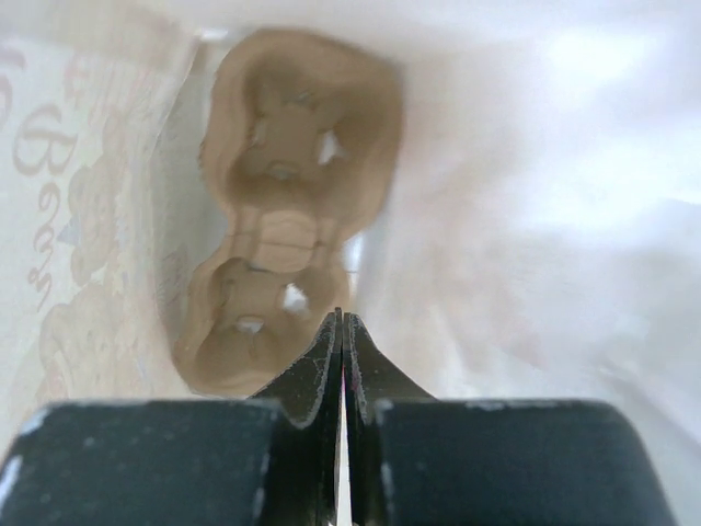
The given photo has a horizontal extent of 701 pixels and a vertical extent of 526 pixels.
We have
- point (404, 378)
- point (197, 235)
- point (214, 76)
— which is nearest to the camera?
point (404, 378)

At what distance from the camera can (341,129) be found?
0.279 metres

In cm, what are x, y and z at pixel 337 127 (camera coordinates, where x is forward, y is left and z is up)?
(27.8, 0.7, 8.9)

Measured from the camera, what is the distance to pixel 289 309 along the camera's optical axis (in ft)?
1.044

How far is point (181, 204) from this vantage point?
276mm

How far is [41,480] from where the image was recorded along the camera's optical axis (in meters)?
0.030

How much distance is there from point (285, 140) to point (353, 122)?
0.150 ft

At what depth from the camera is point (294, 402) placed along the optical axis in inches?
2.97

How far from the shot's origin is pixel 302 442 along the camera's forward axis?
0.045 m

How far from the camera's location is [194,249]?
28.8 cm

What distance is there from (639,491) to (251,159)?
0.270 metres

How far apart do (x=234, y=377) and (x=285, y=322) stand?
5.7 cm

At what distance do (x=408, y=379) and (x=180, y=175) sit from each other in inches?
9.09

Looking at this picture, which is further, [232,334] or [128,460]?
[232,334]

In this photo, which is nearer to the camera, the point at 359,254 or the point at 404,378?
the point at 404,378

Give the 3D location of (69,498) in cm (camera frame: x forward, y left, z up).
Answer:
(2.9, 1.9, -1.6)

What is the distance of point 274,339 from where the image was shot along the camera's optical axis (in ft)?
1.042
